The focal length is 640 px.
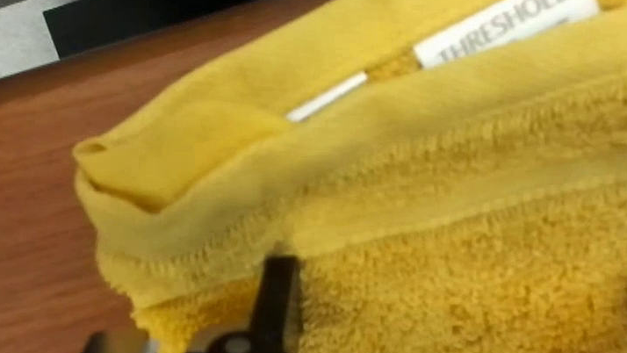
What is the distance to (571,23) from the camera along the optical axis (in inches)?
5.66

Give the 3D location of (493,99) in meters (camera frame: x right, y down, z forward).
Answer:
(0.041, -0.018, 0.145)

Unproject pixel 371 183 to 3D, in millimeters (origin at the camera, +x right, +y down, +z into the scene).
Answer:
(14, 2, 155)

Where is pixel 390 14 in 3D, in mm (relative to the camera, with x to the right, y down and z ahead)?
(18, -38, 151)

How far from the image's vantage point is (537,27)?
0.145m

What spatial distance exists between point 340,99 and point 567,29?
5.4cm

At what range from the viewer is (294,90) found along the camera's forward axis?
0.505 ft

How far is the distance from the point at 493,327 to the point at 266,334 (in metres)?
0.064

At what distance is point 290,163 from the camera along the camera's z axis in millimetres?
152

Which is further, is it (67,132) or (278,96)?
(67,132)

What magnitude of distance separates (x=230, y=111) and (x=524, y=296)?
8.4 centimetres

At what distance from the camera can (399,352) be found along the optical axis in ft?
0.519

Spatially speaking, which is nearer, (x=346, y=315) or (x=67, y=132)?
(x=346, y=315)

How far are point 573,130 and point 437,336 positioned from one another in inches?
2.35

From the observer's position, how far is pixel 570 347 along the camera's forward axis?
154 millimetres

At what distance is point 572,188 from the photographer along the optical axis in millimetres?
149

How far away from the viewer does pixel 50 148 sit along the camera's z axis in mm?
181

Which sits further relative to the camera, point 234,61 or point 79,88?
point 79,88

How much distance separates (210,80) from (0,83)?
0.067 metres

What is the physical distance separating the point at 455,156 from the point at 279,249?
0.048 m

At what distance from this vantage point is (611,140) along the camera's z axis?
0.479 ft
